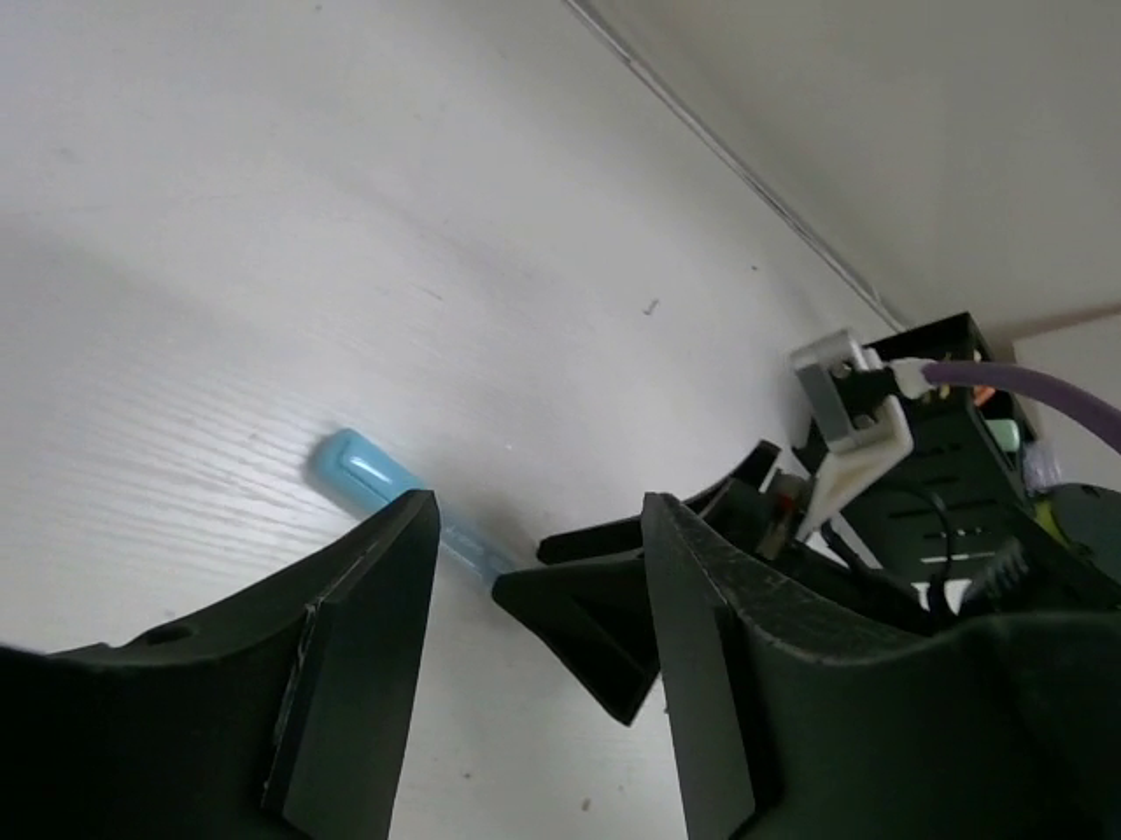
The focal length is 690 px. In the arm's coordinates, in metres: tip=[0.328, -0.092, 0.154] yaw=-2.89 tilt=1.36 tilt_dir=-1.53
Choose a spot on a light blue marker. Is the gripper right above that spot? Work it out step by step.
Light blue marker: at (356, 471)
Going straight down, the gripper lands at: (278, 587)
Offset right in the picture ≈ 0.018 m
Offset up in the picture ≈ 0.044 m
Picture right, in the arm's axes = (cos(yaw), sin(yaw)) = (cos(-2.89), sin(-2.89)) = (-0.969, -0.249)
Picture up, in the arm's axes = (-sin(yaw), cos(yaw)) = (0.249, -0.969)
Move = offset right · picture right + offset up · picture up = 0.018 · (-0.969, -0.249) + 0.044 · (0.249, -0.969) = (-0.006, -0.047) m
New position = tip + move = (0.328, -0.092) + (-0.006, -0.047) = (0.322, -0.139) m
Length of the move = √((-0.006)² + (-0.047)²) = 0.047 m
Lined up (within 0.02 m)? 0.047 ≥ 0.02, so no
